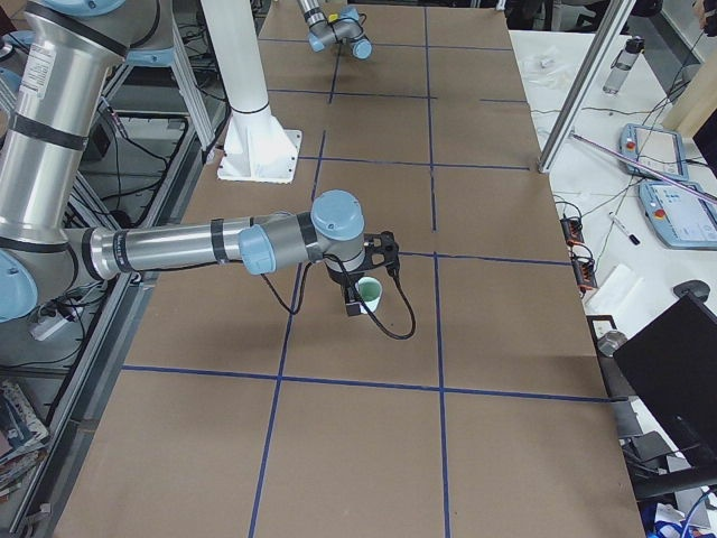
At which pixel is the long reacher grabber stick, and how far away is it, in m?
(677, 181), 1.518 m
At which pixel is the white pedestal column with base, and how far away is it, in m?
(259, 148), 1.383 m
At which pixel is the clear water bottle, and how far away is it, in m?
(623, 63), 1.816 m
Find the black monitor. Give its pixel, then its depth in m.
(671, 362), 0.824 m
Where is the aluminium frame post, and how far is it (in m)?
(616, 19), 1.016 m
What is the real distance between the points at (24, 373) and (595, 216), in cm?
239.0
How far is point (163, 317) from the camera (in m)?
1.12
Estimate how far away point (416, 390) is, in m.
1.00
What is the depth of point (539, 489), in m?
0.89
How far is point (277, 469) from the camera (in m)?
0.91
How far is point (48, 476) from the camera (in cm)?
162.9
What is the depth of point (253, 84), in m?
1.21
